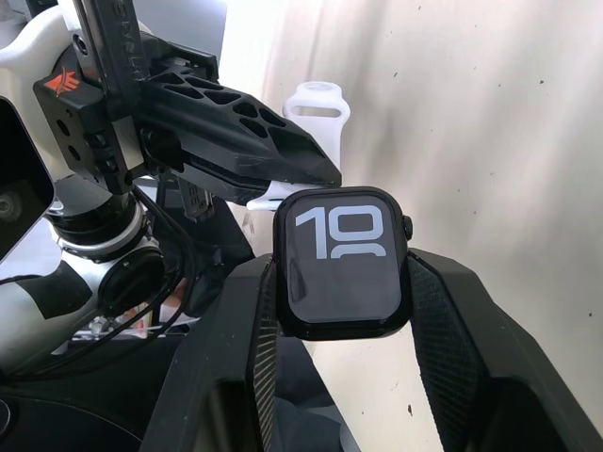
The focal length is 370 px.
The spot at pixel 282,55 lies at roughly 35.6 centimetres from the camera.
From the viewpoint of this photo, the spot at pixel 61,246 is 27.9 centimetres away.
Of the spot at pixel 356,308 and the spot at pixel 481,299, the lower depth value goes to the spot at pixel 481,299.
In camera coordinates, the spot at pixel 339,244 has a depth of 9.7 centimetres.
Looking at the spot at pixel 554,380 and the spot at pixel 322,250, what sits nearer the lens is the spot at pixel 554,380.
